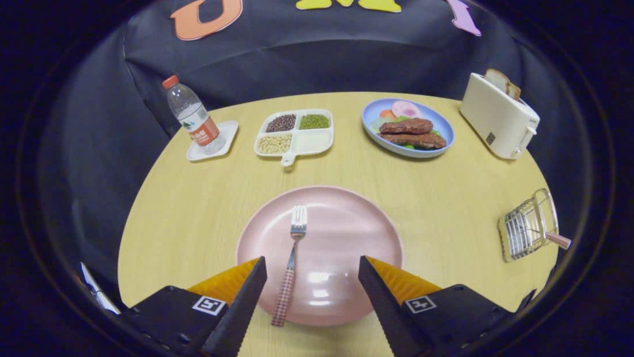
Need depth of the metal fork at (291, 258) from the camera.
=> 0.211 m, roughly.
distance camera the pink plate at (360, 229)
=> Approximately 0.238 m.
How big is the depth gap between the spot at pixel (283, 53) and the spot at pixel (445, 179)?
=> by 0.195 m
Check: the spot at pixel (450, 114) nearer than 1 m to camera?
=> Yes
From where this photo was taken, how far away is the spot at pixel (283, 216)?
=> The depth is 0.261 m.
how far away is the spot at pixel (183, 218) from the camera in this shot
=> Estimated at 0.284 m.
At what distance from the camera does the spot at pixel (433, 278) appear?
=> The depth is 0.179 m.
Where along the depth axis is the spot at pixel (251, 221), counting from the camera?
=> Close to 0.238 m.
